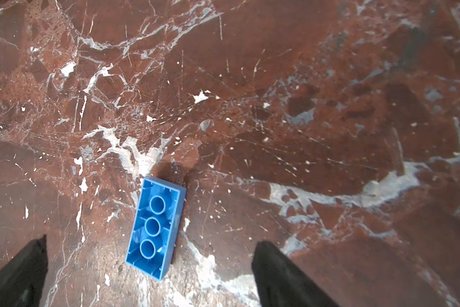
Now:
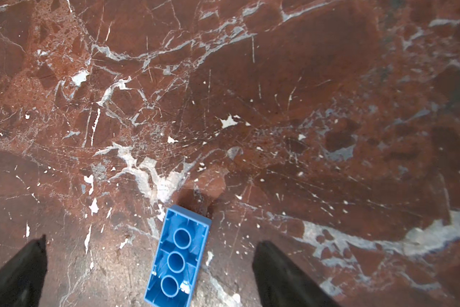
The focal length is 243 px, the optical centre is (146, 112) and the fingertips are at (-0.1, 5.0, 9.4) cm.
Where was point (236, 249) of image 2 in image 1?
[210, 214]
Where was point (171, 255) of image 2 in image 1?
[148, 221]
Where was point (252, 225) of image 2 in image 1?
[224, 191]
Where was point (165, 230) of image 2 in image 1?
[143, 199]
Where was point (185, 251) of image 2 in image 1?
[161, 216]
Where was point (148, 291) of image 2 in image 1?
[129, 255]
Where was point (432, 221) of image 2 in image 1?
[387, 173]
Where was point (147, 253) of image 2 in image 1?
[131, 224]
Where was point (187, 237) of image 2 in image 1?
[161, 203]
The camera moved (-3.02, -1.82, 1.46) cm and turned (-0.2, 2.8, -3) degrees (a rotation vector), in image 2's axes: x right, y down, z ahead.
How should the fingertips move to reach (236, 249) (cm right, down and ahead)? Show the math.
Match in image 1: (210, 214)
Lens distortion: small
Without the rotation = (210, 214) rotated by (0.2, -2.8, 3) degrees = (192, 215)
Shift in x = 192 - 236 = -44 px
Pixels from centre = 192 - 146 = 46 px
Depth = (focal length * move right - pixels from centre * move ahead) / shift = (243 * (-3.02) - 46 * 1.46) / (-44) = (-733.86 - 67.16) / (-44) = -801.02 / (-44) = 18.2 cm
Right of the camera ~ 6.8 cm
Down from the camera ~ 9.6 cm
From the fingertips = (right, down, depth) - fingertips = (6.8, 9.6, 18.2) - (-0.1, 5.0, 9.4) = (6.9, 4.6, 8.8) cm
Would closing now pinch that exact spot? no
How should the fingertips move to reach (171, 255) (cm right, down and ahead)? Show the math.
Match in image 1: (148, 221)
Lens distortion: small
Without the rotation = (148, 221) rotated by (0.2, -2.8, 3) degrees = (130, 220)
Shift in x = 130 - 171 = -41 px
Pixels from centre = 130 - 146 = -16 px
Depth = (focal length * move right - pixels from centre * move ahead) / shift = (243 * (-3.02) - (-16) * 1.46) / (-41) = (-733.86 - (-23.36)) / (-41) = -710.5 / (-41) = 17.3 cm
Right of the camera ~ 1.8 cm
Down from the camera ~ 9.5 cm
From the fingertips = (right, down, depth) - fingertips = (1.8, 9.5, 17.3) - (-0.1, 5.0, 9.4) = (1.9, 4.5, 7.9) cm
Would closing now pinch that exact spot? no
